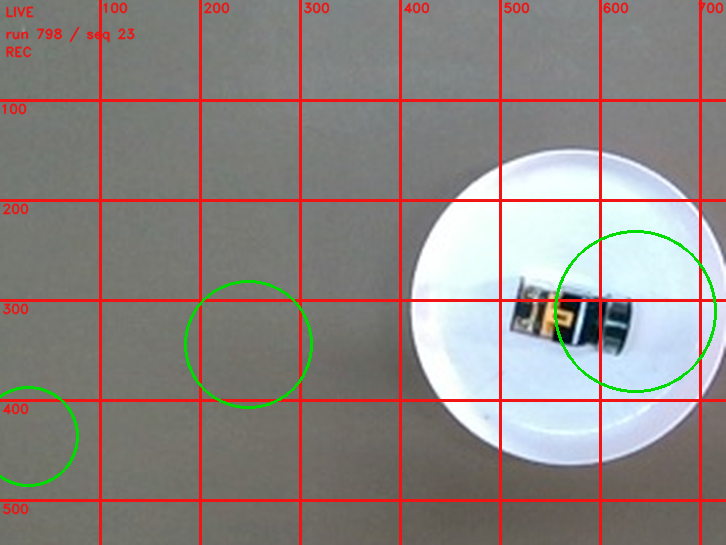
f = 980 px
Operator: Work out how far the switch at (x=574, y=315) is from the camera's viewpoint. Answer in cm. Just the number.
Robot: 54
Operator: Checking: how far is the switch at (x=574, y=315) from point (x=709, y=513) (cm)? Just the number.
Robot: 16
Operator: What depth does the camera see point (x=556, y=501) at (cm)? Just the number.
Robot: 59
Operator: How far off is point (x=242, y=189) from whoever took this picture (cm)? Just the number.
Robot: 59
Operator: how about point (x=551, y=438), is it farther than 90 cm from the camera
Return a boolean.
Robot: false
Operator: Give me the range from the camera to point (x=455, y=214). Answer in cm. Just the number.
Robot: 57
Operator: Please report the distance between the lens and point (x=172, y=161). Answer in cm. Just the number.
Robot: 60
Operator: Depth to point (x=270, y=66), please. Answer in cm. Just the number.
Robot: 58
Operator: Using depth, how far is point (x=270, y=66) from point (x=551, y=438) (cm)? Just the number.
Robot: 27
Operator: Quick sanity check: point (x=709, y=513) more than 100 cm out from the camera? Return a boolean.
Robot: false
